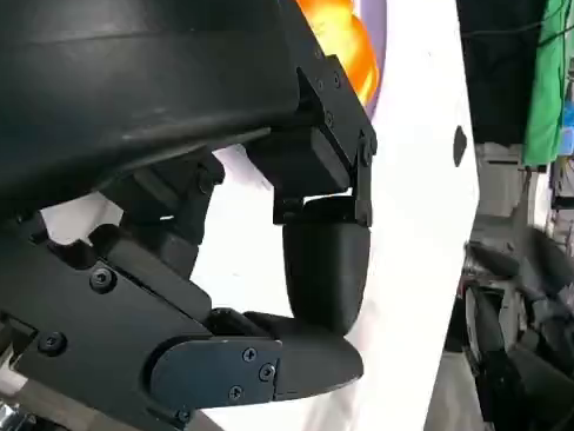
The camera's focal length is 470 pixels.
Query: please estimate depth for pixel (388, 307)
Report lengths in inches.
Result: approximately 17.6 inches
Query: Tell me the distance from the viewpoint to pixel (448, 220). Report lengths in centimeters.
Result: approximately 61.0 centimeters
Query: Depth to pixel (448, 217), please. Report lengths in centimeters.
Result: approximately 60.8 centimeters
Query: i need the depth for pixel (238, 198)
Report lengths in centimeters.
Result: approximately 24.0 centimeters
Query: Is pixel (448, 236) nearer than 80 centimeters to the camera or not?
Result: yep
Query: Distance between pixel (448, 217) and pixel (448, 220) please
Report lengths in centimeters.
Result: approximately 0.5 centimeters
